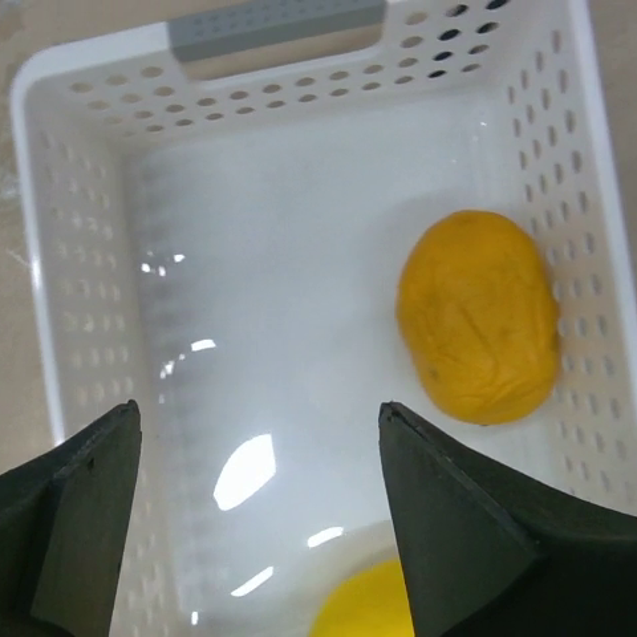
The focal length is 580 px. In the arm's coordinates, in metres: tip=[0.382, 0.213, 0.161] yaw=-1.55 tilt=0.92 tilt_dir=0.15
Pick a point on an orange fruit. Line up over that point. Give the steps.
Orange fruit: at (478, 312)
Spot straight below the gripper: (308, 406)
Gap right in the image ~ 0.070 m
Gap up in the image ~ 0.039 m
Image right, in the arm's axes = (cos(yaw), sin(yaw)) = (cos(-1.55), sin(-1.55)) = (0.021, -1.000)
Image up, in the arm's axes = (-sin(yaw), cos(yaw)) = (1.000, 0.021)
Move = gap right * image right + gap up * image up = 0.070 * (0.021, -1.000) + 0.039 * (1.000, 0.021) = (0.040, -0.069) m
Target = tip + move = (0.382, 0.213) + (0.040, -0.069) = (0.422, 0.144) m
Distance to move = sqrt(0.040**2 + (-0.069)**2) = 0.080 m
Lined up to begin with (within 0.02 m)? 0.080 >= 0.02, so no
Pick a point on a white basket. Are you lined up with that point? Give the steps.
White basket: at (70, 305)
Spot straight below the gripper: (308, 406)
Gap right in the image ~ -0.089 m
Gap up in the image ~ 0.042 m
Image right, in the arm's axes = (cos(yaw), sin(yaw)) = (cos(-1.55), sin(-1.55)) = (0.021, -1.000)
Image up, in the arm's axes = (-sin(yaw), cos(yaw)) = (1.000, 0.021)
Move = gap right * image right + gap up * image up = -0.089 * (0.021, -1.000) + 0.042 * (1.000, 0.021) = (0.040, 0.090) m
Target = tip + move = (0.382, 0.213) + (0.040, 0.090) = (0.422, 0.303) m
Distance to move = sqrt(0.040**2 + 0.090**2) = 0.098 m
Lined up (within 0.02 m)? 0.098 >= 0.02, so no
